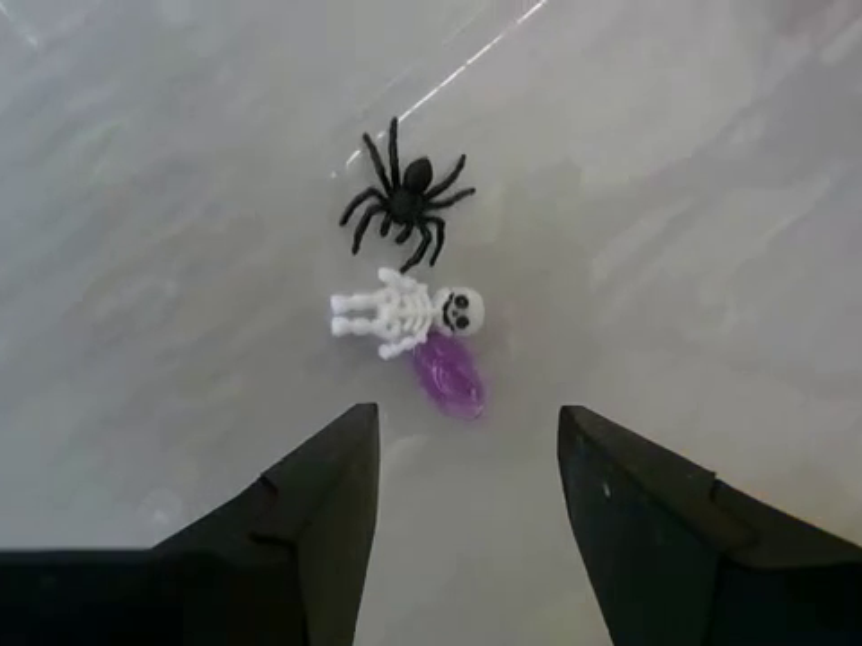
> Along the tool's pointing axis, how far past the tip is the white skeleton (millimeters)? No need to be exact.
Approximately 28 mm
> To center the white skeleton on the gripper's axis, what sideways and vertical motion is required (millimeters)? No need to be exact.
12 mm left and 14 mm up
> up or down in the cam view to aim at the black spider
Up
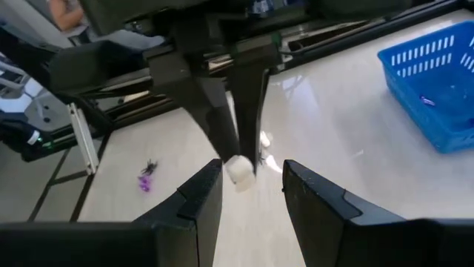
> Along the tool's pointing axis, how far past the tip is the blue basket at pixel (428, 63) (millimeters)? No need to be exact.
Approximately 243 mm
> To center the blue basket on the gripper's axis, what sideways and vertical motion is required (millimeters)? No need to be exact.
253 mm right and 30 mm up
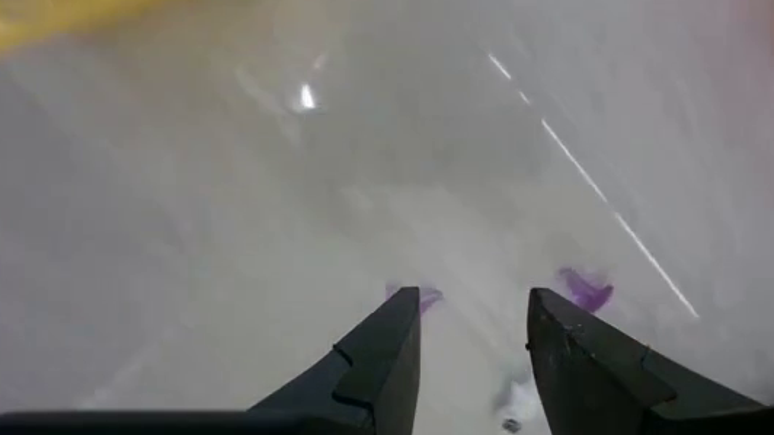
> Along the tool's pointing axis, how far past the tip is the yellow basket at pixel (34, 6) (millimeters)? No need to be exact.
Approximately 82 mm
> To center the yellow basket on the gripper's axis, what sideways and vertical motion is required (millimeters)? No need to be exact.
150 mm left and 73 mm up
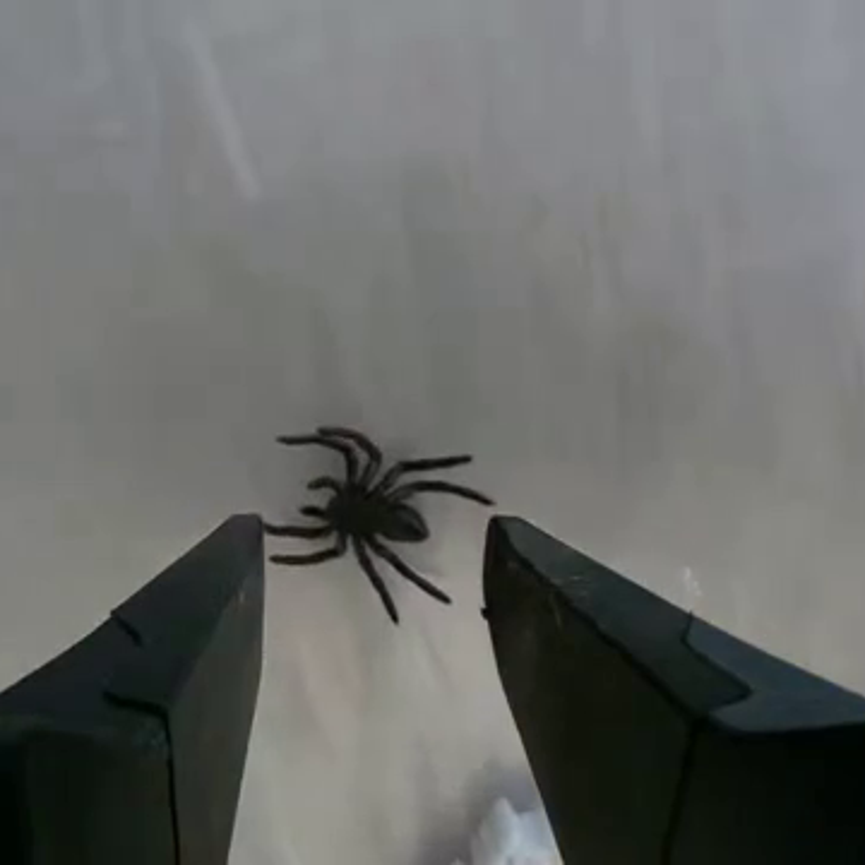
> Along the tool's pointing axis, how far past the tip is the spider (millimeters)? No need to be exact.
Approximately 16 mm
